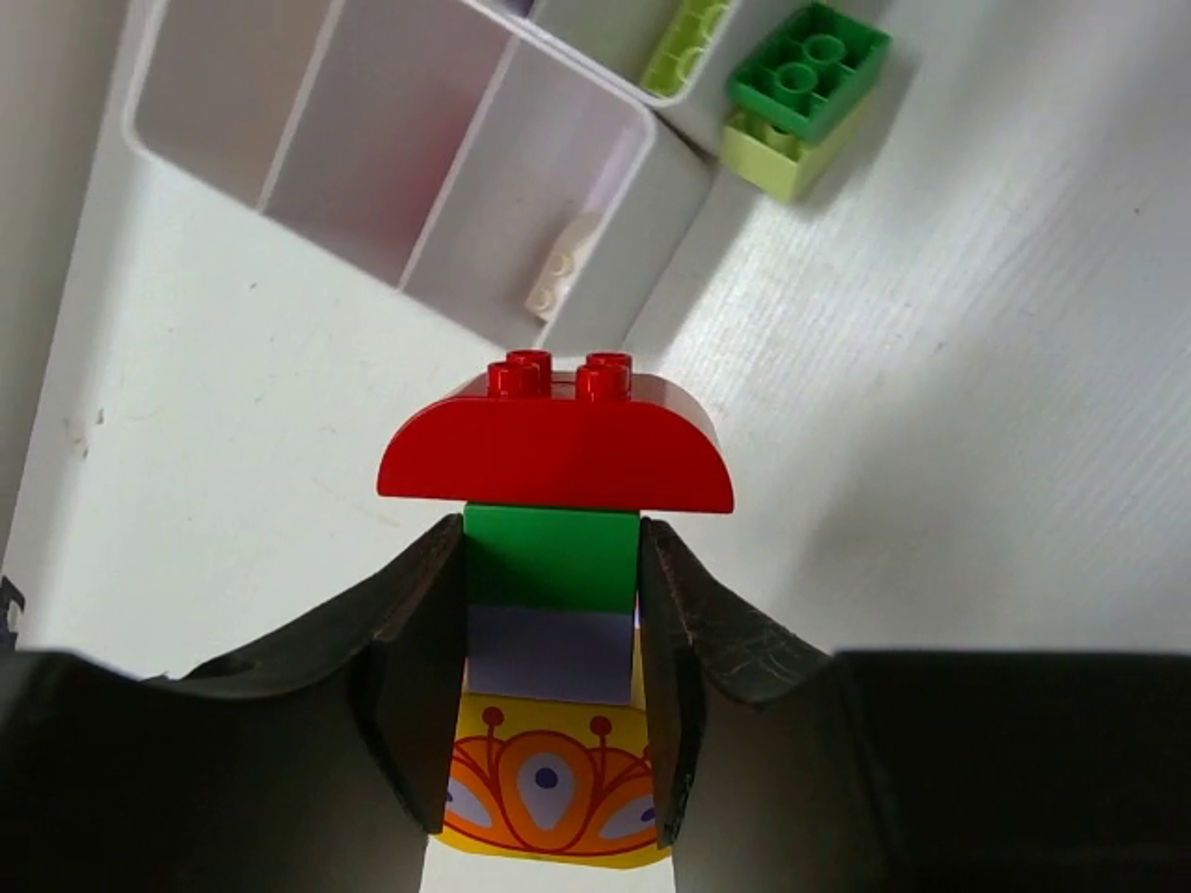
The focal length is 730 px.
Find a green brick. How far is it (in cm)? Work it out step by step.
Position in the image: (555, 559)
Edges: (547, 609), (552, 508)
Span in the image = √((552 - 547)² + (609 - 508)²) = 101 px
True span ≈ 1.9 cm
Distance from the camera = focal length · true span / span in the image = 730 · 1.9 / 101 = 13.7 cm
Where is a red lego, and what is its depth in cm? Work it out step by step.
Position in the image: (602, 436)
Edges: (407, 422), (713, 436)
Span in the image = √((713 - 407)² + (436 - 422)²) = 306 px
True span ≈ 5.3 cm
Distance from the camera = focal length · true span / span in the image = 730 · 5.3 / 306 = 12.6 cm
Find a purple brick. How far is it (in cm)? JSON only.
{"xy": [527, 652], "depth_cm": 13.7}
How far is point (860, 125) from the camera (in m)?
0.269
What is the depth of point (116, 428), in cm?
48.8
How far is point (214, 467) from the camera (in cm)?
44.7
